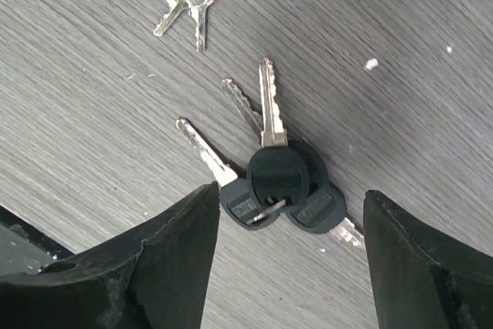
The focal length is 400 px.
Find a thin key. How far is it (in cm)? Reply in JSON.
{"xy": [274, 134], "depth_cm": 16.6}
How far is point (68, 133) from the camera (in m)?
0.188
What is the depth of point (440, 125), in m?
0.162
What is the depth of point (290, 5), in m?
0.148
